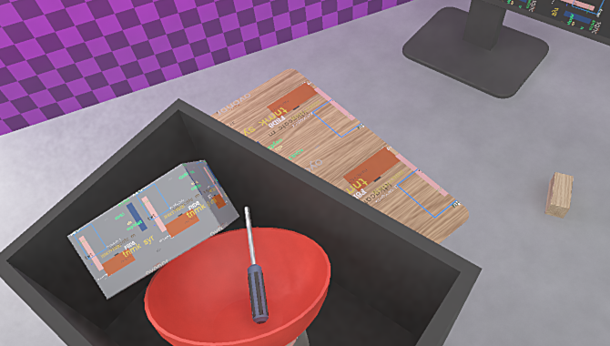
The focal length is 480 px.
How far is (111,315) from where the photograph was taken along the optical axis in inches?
24.68

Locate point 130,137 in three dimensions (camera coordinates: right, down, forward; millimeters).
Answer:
(-307, -63, 836)

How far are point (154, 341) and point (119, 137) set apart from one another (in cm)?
38.4

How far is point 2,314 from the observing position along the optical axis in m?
0.659

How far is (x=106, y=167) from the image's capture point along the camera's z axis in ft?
1.677

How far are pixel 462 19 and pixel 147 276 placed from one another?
731 mm

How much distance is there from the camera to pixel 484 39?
85.7cm

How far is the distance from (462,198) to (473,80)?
24.1cm

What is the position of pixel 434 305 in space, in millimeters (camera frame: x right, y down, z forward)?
(134, 137, 489)

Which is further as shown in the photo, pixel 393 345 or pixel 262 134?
pixel 262 134

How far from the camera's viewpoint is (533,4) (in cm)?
74.4

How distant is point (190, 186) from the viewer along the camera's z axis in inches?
16.55

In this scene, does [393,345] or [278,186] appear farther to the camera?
[393,345]

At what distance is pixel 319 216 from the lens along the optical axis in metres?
0.514

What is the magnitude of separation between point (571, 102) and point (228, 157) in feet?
1.922

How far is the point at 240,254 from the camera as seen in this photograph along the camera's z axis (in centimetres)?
53.1

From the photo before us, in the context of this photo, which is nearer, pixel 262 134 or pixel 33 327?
pixel 33 327

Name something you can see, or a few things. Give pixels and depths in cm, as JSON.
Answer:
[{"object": "bowl", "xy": [221, 300], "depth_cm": 50.5}, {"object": "screwdriver", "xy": [256, 280], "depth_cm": 47.8}, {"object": "block", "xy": [559, 195], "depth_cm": 66.1}]
